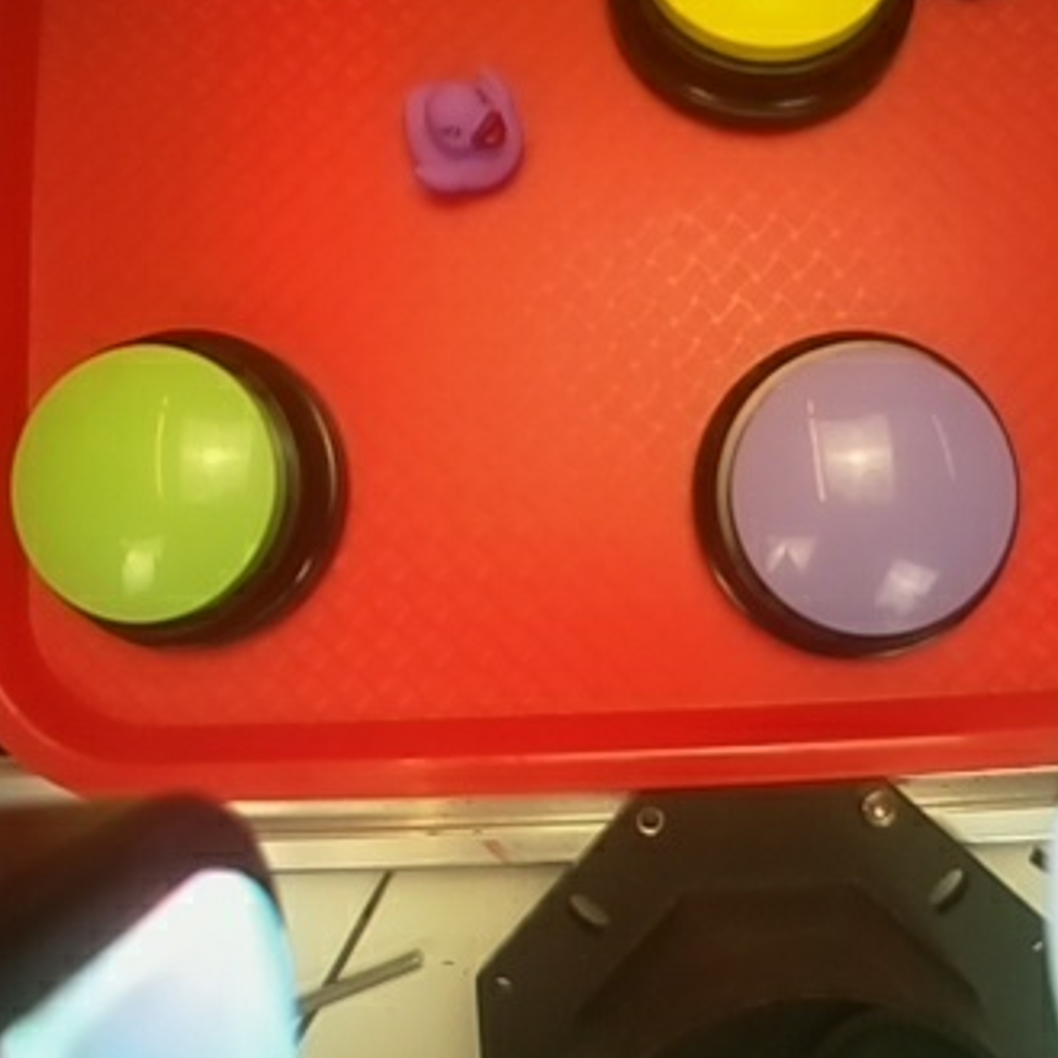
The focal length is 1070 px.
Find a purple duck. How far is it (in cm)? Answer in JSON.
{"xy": [464, 136], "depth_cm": 29.4}
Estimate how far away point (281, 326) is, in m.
0.30
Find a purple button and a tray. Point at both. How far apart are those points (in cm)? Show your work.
Purple button: pixel (860, 487), depth ≈ 27.2 cm
Tray: pixel (673, 709), depth ≈ 29.4 cm
Gap in the image plane ≈ 7.8 cm
Depth gap = 29.4 − 27.2 = 2.2 cm
Total distance = √(gap in the image plane² + depth gap²) = √(7.8² + 2.2²) = 8.1 cm
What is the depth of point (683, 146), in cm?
30.8
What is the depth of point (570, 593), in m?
0.30
